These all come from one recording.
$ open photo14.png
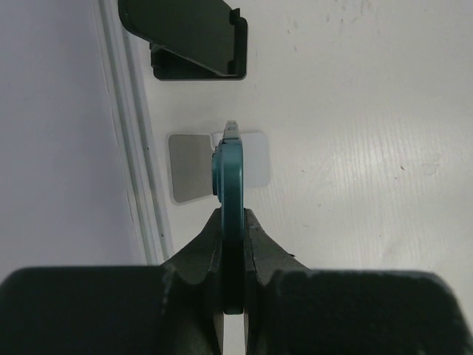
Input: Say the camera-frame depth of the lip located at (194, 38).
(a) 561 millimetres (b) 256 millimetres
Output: b
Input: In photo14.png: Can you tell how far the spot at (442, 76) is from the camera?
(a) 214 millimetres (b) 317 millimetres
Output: b
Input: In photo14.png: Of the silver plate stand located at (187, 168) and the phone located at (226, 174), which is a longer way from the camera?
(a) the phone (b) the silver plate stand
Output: b
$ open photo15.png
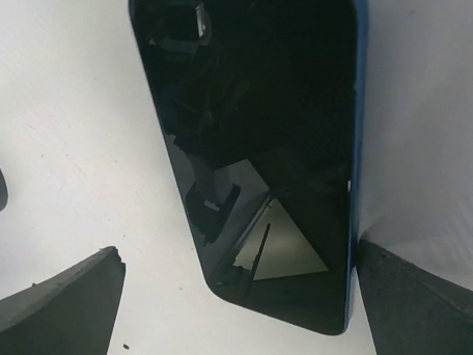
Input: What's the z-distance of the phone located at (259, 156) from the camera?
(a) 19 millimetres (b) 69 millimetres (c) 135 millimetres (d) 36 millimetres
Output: c
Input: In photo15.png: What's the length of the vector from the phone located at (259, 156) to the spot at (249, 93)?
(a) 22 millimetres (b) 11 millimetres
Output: a
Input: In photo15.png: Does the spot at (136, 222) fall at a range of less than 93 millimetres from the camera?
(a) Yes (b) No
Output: b
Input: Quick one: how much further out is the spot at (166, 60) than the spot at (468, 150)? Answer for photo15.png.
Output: 21 millimetres
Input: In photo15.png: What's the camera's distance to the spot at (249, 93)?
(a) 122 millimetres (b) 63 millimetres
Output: a
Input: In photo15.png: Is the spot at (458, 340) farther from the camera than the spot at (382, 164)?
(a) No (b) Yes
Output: a
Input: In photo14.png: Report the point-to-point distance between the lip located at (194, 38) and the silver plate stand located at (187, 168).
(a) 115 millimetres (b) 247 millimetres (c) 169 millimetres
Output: a
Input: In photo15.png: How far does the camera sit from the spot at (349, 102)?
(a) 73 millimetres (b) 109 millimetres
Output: b
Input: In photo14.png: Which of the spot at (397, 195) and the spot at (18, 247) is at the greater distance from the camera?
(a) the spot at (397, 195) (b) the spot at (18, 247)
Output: a
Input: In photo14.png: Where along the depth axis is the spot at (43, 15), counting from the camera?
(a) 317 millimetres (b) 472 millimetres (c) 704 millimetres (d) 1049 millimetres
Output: a
